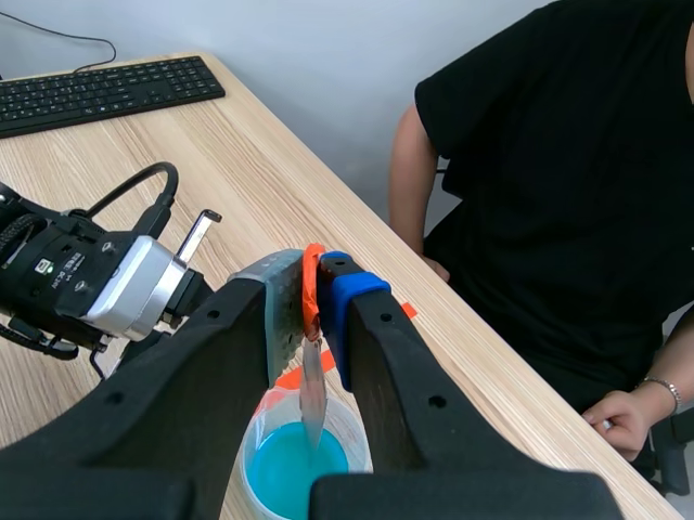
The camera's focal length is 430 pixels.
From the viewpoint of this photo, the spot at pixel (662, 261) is 54.8 centimetres away.
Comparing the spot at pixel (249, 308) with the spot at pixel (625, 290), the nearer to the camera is the spot at pixel (249, 308).
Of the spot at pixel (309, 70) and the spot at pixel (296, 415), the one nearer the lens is the spot at pixel (296, 415).
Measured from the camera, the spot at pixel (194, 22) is 75.7 centimetres away.
